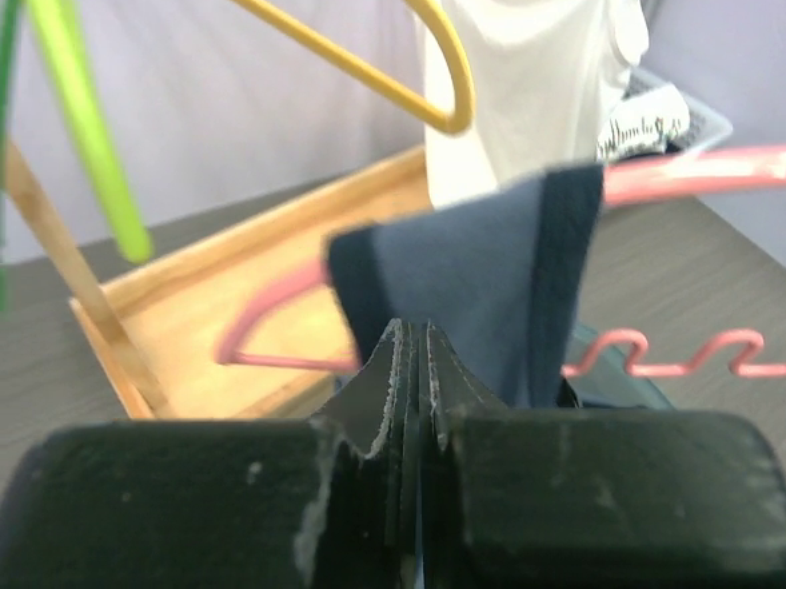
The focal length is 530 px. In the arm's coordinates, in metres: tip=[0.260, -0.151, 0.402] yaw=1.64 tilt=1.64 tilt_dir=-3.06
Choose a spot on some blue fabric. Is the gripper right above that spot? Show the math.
Blue fabric: at (467, 269)
Where the gripper would land: below the picture
Offset right in the picture ≈ 0.014 m
Offset up in the picture ≈ 0.018 m
Picture right, in the arm's axes = (cos(yaw), sin(yaw)) = (cos(1.64), sin(1.64)) = (-0.069, 0.998)
Picture up, in the arm's axes = (-sin(yaw), cos(yaw)) = (-0.998, -0.069)
Move = offset right · picture right + offset up · picture up = 0.014 · (-0.069, 0.998) + 0.018 · (-0.998, -0.069) = (-0.019, 0.013) m
New position = tip + move = (0.260, -0.151) + (-0.019, 0.013) = (0.241, -0.138) m
Distance to move = √((-0.019)² + 0.013²) = 0.023 m
Lined up (within 0.02 m)? 0.023 ≥ 0.02, so no
